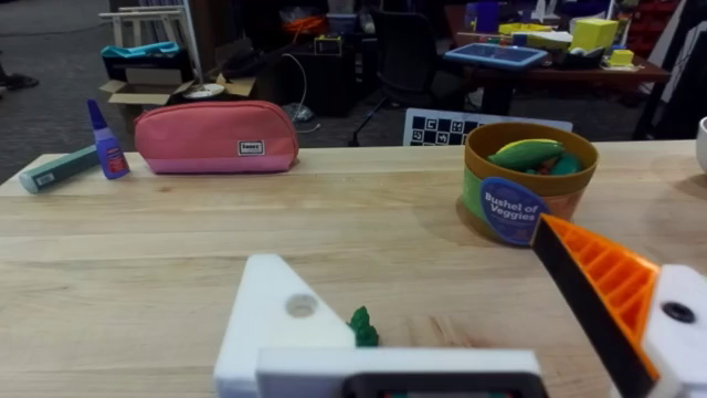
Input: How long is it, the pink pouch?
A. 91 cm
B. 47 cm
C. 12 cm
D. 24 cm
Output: D
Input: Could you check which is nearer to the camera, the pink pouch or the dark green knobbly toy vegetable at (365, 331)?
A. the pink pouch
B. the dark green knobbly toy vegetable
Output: B
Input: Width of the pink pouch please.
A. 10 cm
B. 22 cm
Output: A
